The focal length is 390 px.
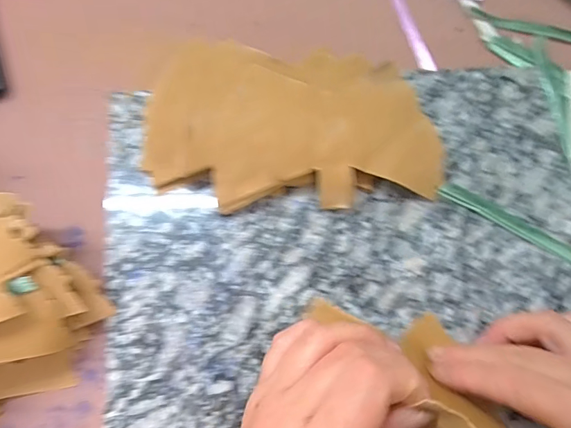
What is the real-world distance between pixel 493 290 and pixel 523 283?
23mm

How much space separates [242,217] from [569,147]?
276mm

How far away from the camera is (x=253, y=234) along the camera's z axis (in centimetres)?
28.4

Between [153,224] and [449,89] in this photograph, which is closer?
[153,224]

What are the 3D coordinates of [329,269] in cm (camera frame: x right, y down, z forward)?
(3.1, 4.0, 28.0)

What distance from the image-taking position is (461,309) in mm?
279

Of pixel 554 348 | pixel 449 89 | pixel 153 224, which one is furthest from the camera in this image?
pixel 449 89

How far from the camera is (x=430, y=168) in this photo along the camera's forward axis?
29.3 centimetres

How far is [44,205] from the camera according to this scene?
0.964 ft

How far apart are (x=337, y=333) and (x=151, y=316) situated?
0.456ft

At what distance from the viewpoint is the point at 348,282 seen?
27.9cm

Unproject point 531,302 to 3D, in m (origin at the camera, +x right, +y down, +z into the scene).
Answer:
(0.172, 0.062, 0.283)

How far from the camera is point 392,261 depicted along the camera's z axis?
0.28 meters

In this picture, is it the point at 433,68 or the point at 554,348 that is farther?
the point at 433,68

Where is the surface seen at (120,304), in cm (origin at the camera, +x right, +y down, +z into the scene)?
(-11.3, 6.2, 26.4)

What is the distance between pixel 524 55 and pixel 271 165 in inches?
9.94

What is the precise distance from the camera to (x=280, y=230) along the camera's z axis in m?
0.29

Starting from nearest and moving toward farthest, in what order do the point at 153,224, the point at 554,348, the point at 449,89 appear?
the point at 554,348
the point at 153,224
the point at 449,89

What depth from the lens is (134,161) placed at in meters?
0.29

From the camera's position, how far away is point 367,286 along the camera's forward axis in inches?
10.97

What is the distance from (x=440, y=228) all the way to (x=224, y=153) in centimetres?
16.7

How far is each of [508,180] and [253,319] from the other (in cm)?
22.0

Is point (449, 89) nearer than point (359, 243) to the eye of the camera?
No
